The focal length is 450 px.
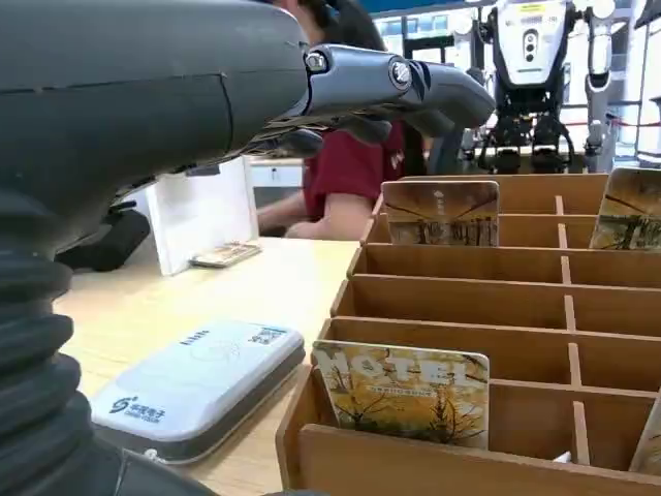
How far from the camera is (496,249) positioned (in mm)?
212

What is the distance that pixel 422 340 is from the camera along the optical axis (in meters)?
0.188

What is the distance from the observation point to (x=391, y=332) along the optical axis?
19.3cm

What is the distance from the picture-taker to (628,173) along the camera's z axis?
0.171 m

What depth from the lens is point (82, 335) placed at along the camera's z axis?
1.460 ft

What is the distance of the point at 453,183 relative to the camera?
203 millimetres
